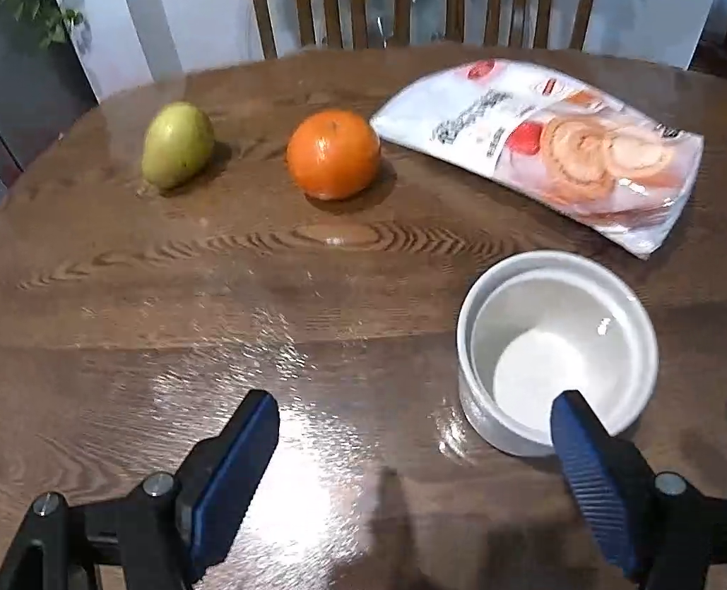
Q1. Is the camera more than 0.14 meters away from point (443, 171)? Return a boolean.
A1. true

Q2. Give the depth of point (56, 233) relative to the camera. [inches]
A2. ~12.1 inches

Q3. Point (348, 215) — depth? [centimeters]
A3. ~27.9 centimeters

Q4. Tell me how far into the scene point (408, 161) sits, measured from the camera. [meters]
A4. ~0.302 meters

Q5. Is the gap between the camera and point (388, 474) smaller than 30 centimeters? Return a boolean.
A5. true

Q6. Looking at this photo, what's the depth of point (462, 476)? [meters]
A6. ~0.189 meters

